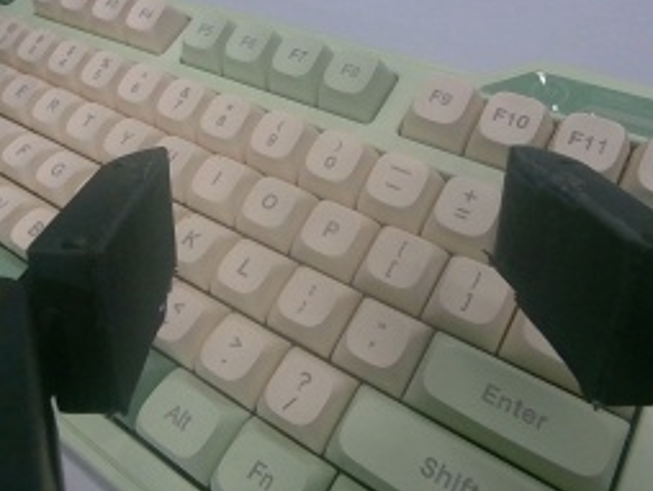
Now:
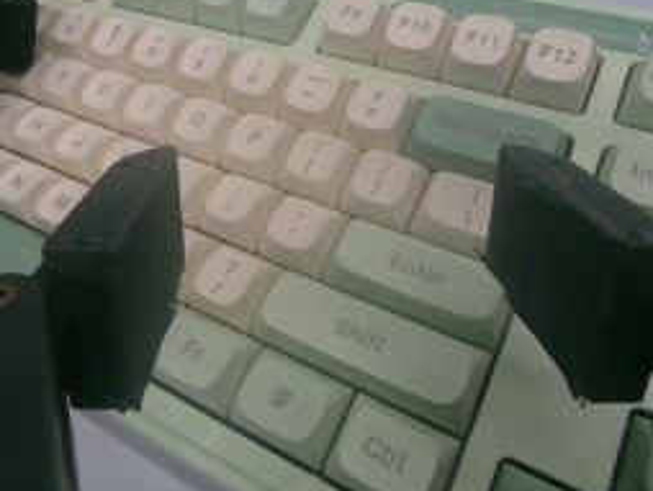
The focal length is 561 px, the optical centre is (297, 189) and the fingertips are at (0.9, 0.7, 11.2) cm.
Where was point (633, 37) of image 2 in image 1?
out of view
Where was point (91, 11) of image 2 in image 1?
[157, 68]
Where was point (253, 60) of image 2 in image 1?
[331, 141]
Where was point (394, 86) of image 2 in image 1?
[488, 186]
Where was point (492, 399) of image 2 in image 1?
out of view
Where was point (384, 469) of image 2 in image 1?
out of view
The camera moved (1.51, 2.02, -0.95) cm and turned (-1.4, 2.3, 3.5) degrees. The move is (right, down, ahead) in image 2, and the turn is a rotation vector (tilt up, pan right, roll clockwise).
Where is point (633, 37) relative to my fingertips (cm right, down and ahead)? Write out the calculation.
Match in image 1: out of view, so can't triangulate
Depth ~ 14.5 cm
Right of the camera = (x - centre x) * depth / focal length = (633 - 297) * 14.5 / 561 = 8.7 cm
Down from the camera = (y - centre y) * depth / focal length = (37 - 189) * 14.5 / 561 = -3.9 cm
From the fingertips = (right, down, depth) - fingertips = (8.7, -3.9, 14.5) - (0.9, 0.7, 11.2) = (7.8, -4.6, 3.3) cm
If I closed now, would that point be between the fingertips? no
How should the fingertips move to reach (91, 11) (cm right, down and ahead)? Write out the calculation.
Match in image 1: (157, 68)
Lens distortion: small
With the camera's turn undone = (157, 68) rotated by (1.4, -2.3, -3.5) degrees = (124, 62)
Parallax in y = 62 - 11 = 51 px
Pixels from centre = 62 - 189 = -127 px
Depth = (focal length * move down - pixels from centre * move ahead) / parallax = (561 * 2.02 - (-127) * (-0.95)) / 51 = (1133.22 - 120.65) / 51 = 1012.57 / 51 = 19.9 cm
Right of the camera = (x - centre x) * depth / focal length = (91 - 297) * 19.9 / 561 = -7.3 cm
Down from the camera = (y - centre y) * depth / focal length = (11 - 189) * 19.9 / 561 = -6.3 cm
From the fingertips = (right, down, depth) - fingertips = (-7.3, -6.3, 19.9) - (0.9, 0.7, 11.2) = (-8.2, -7.0, 8.7) cm
If I closed now, would that point be between the fingertips? no
